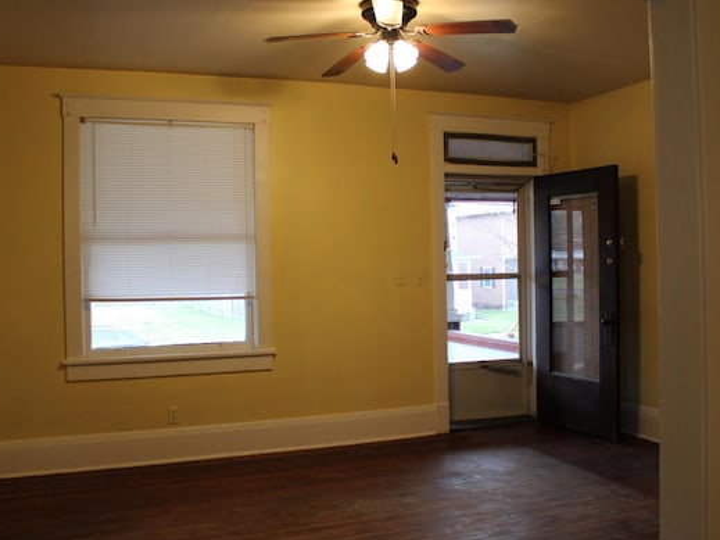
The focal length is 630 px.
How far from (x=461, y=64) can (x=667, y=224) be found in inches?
63.1

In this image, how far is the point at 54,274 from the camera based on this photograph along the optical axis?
4036 mm

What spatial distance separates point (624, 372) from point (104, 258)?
12.8 ft

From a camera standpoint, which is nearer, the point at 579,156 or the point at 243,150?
the point at 243,150

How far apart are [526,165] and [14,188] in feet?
12.6

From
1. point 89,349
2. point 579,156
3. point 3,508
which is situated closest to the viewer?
point 3,508

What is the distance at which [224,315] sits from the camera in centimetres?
444

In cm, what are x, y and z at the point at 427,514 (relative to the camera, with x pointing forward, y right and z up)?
(340, 36, -129)

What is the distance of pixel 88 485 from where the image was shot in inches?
150

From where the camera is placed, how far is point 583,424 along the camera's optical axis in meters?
4.92

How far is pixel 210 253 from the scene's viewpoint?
14.3ft

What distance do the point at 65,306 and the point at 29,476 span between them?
109 centimetres

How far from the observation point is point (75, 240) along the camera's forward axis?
4.06 meters

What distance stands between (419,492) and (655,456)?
1.77 meters

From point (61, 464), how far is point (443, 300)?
2.92 m

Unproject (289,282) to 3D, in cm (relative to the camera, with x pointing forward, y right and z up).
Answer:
(455, -51, -9)

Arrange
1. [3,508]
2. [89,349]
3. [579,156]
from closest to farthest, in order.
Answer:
1. [3,508]
2. [89,349]
3. [579,156]

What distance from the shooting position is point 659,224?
2.10 metres

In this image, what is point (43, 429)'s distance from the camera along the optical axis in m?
4.01

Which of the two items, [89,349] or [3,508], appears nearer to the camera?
[3,508]

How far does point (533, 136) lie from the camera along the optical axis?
5297 mm

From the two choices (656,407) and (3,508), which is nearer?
(3,508)

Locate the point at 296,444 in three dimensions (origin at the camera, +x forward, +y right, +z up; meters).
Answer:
(4.54, -0.46, -1.25)
